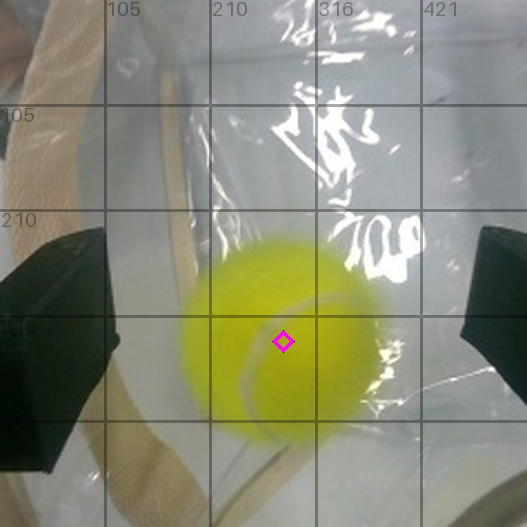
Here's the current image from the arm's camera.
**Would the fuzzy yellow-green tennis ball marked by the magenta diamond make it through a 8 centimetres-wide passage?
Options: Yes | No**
No

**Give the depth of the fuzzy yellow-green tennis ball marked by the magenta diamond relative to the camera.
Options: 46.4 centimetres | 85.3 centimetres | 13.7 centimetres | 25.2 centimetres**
25.2 centimetres

